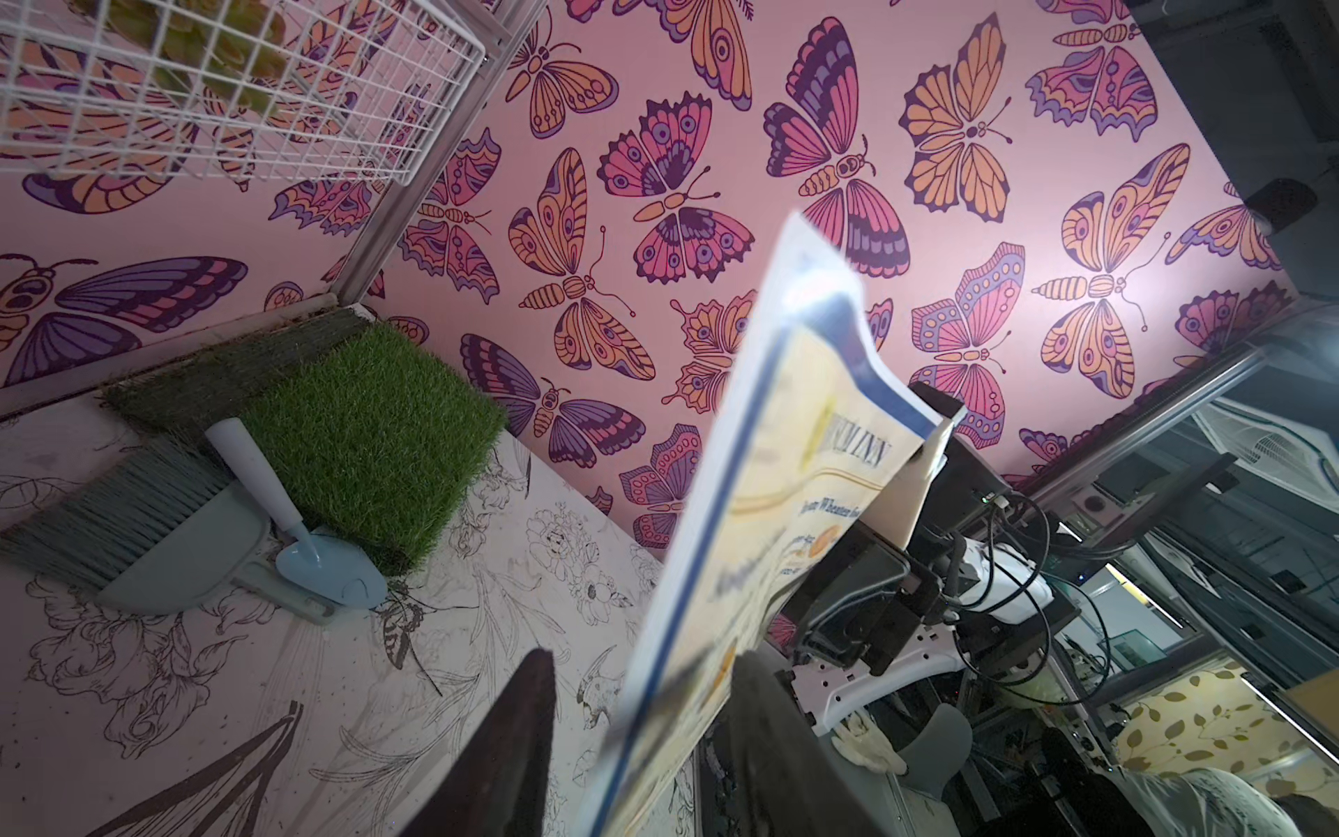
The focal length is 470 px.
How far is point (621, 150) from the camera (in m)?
0.645
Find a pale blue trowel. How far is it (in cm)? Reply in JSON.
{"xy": [323, 562], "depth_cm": 42.0}
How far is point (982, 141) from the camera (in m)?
0.622
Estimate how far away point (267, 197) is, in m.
0.477
